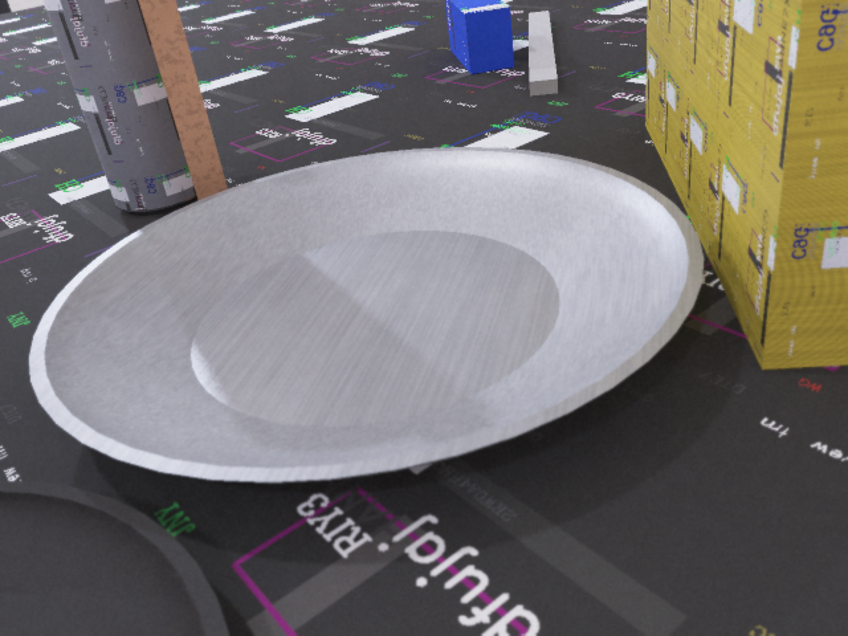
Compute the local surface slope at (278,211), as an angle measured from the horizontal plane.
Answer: 26°
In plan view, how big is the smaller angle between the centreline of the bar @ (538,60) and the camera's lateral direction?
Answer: 84°
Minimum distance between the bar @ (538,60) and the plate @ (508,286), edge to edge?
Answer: 17.5 centimeters
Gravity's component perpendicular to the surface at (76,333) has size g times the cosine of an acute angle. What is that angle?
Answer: 33°
